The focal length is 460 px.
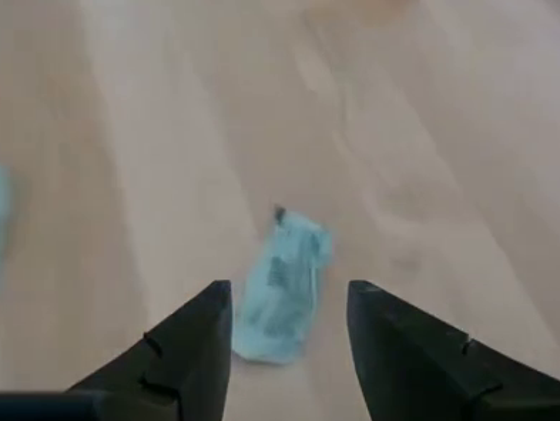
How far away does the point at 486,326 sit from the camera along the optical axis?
0.18m

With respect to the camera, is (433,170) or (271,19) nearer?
(433,170)

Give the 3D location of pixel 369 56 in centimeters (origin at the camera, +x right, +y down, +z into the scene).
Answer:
(4.6, -8.0, 24.5)

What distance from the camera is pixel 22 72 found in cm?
19.7

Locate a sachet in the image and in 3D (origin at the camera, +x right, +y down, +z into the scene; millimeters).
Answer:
(284, 291), at (1, 29, 166)

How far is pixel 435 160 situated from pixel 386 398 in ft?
0.49

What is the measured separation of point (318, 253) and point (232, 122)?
0.234 ft

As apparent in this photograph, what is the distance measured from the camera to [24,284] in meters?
0.15

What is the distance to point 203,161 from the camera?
0.625 feet

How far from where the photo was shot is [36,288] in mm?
151

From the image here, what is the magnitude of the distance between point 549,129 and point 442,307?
123 millimetres

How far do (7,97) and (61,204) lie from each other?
2.40 inches

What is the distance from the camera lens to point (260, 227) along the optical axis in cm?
18.0

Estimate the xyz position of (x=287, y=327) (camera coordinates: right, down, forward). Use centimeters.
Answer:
(0.2, 4.0, 16.0)

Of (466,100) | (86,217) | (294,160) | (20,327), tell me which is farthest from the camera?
(466,100)

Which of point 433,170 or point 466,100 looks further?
point 466,100

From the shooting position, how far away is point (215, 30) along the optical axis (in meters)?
0.23

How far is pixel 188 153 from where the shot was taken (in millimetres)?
191
